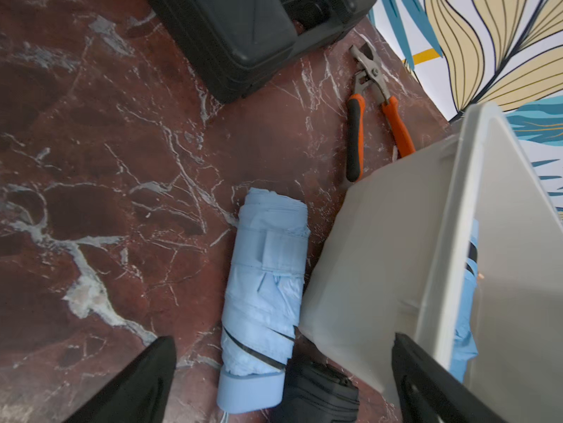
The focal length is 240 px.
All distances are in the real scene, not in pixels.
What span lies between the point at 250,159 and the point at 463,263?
0.181 metres

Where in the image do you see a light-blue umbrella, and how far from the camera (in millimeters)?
[266,278], 182 millimeters

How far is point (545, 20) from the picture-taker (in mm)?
323

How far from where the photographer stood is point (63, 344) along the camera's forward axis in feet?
0.488

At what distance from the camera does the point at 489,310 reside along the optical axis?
322mm

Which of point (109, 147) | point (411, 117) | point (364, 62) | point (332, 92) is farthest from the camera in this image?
point (411, 117)

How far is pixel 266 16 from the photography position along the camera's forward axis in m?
0.182

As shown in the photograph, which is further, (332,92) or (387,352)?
(332,92)

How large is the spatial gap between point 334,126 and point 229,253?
196 millimetres

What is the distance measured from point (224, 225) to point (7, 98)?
0.523ft

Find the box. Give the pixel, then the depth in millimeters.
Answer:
[383, 256], 167 millimeters

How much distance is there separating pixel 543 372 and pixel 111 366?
42.0cm

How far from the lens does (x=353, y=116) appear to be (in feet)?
0.970

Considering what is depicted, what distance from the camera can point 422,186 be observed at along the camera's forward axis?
17.4 centimetres

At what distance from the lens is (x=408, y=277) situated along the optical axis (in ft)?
0.454

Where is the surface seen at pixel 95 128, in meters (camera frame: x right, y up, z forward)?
(-0.136, 0.057, 0.171)

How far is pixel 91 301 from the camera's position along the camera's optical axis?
15.8 cm

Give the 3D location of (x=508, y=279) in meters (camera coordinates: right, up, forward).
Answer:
(0.294, -0.082, 0.306)

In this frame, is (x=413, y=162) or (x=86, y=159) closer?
(x=86, y=159)
